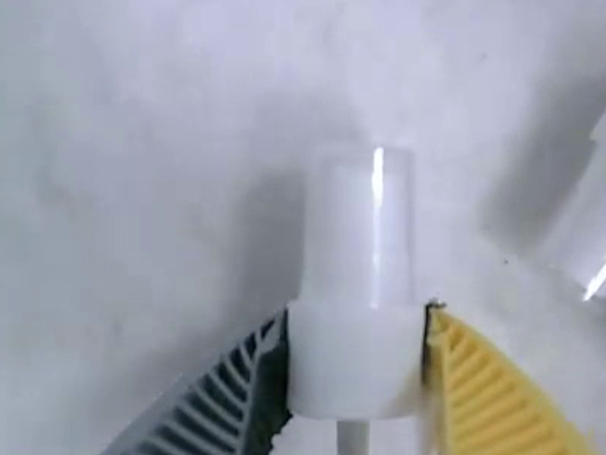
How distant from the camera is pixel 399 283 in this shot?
11.4cm

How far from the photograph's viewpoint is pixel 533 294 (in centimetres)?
13.1

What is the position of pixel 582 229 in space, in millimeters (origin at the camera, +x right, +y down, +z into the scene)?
(47, 0, 113)

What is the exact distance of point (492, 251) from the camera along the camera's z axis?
0.13 meters

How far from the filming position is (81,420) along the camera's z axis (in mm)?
143

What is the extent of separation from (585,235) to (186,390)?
69mm

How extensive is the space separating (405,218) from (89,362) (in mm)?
71

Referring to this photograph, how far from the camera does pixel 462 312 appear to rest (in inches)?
5.27

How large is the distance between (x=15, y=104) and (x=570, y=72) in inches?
4.19

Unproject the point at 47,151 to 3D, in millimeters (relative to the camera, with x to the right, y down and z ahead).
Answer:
(-49, -15, 139)

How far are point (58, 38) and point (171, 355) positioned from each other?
65mm

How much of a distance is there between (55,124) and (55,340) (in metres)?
0.04

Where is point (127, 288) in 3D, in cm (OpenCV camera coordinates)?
(-3.4, 1.2, 14.0)

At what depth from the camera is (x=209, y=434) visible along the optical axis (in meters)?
0.10

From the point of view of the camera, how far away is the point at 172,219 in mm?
138

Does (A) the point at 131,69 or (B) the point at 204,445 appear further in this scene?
(A) the point at 131,69

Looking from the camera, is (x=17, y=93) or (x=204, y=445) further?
(x=17, y=93)

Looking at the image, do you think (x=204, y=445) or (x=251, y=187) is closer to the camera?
(x=204, y=445)

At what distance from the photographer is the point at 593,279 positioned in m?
0.11

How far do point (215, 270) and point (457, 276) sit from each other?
0.05 meters

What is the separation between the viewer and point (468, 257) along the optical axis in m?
0.13
